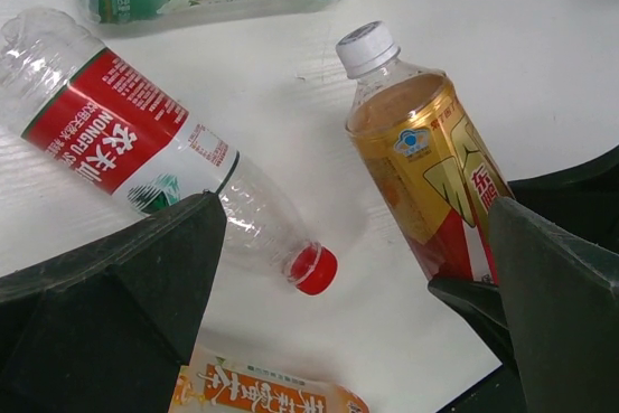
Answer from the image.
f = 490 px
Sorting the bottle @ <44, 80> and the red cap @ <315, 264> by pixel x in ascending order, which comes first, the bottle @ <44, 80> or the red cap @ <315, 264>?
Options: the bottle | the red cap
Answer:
the bottle
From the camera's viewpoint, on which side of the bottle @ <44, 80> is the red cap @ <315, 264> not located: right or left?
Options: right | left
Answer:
left
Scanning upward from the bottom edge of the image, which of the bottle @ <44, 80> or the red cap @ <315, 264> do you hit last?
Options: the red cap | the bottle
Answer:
the bottle
